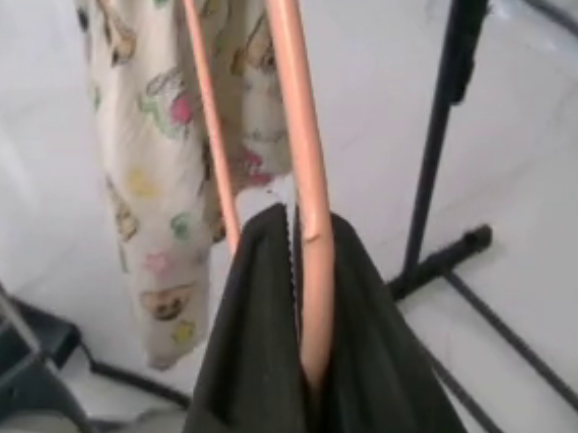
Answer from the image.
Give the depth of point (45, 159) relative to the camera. around 148.0 cm
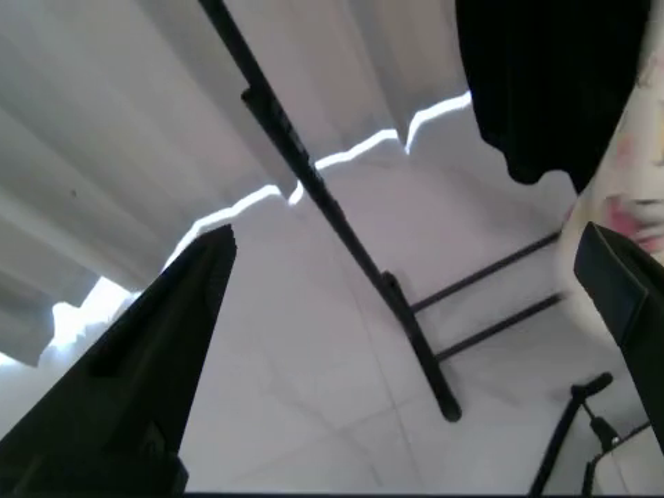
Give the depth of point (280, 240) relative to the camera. around 141.0 cm
